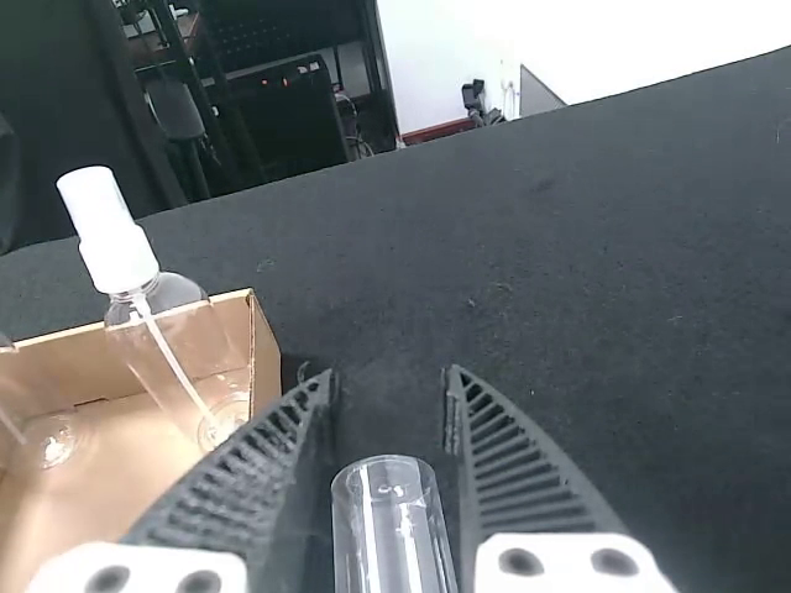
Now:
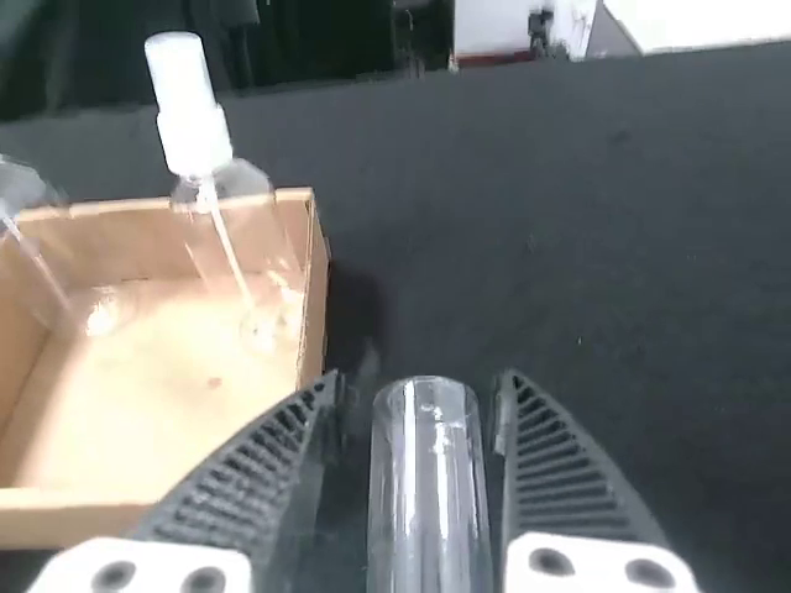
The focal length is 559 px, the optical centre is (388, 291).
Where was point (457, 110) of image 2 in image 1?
[395, 186]
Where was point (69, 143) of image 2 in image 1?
[30, 277]
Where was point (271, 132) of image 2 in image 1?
[222, 235]
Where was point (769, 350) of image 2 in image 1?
[724, 368]
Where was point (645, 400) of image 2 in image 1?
[612, 440]
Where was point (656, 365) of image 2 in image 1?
[617, 401]
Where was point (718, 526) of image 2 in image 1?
[705, 560]
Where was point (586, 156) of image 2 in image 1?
[520, 209]
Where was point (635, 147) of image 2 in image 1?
[565, 193]
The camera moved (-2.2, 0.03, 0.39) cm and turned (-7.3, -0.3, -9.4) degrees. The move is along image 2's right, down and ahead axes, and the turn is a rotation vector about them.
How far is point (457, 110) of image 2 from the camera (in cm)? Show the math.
In image 1: (395, 186)
Lens distortion: small
With the camera's turn undone = (395, 186) rotated by (7.3, 0.3, 9.4) degrees = (422, 113)
Shift in x = 422 - 457 = -35 px
Pixels from centre = 422 - 388 = 34 px
Depth = (focal length * move right - pixels from centre * move ahead) / shift = (559 * (-2.2) - 34 * 0.39) / (-35) = (-1229.8 - 13.26) / (-35) = -1243.06 / (-35) = 35.5 cm
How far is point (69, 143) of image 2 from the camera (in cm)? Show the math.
In image 1: (30, 277)
Lens distortion: small
With the camera's turn undone = (30, 277) rotated by (7.3, 0.3, 9.4) degrees = (41, 146)
Shift in x = 41 - 69 = -28 px
Pixels from centre = 41 - 388 = -347 px
Depth = (focal length * move right - pixels from centre * move ahead) / shift = (559 * (-2.2) - (-347) * 0.39) / (-28) = (-1229.8 - (-135.33)) / (-28) = -1094.47 / (-28) = 39.1 cm
